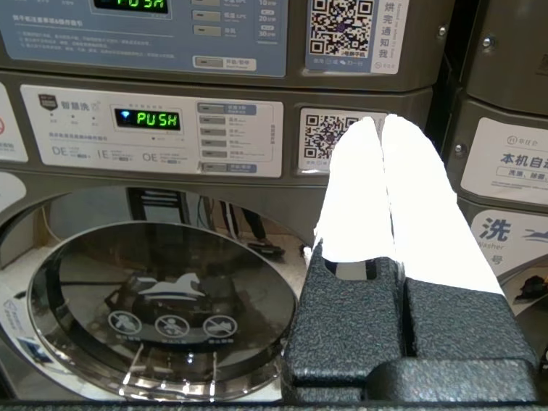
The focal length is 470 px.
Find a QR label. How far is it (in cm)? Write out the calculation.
Position in the image: (341, 14)
Endpoints: (310, 24), (372, 29)
Apparent size = √((372 − 310)² + (29 − 24)²) = 62 px
Real size ≈ 6.3 cm
Distance = focal length × real size / apparent size = 470 × 6.3 / 62 = 47.8 cm
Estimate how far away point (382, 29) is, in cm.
48.8
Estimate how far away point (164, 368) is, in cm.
81.8
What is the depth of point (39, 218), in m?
0.622
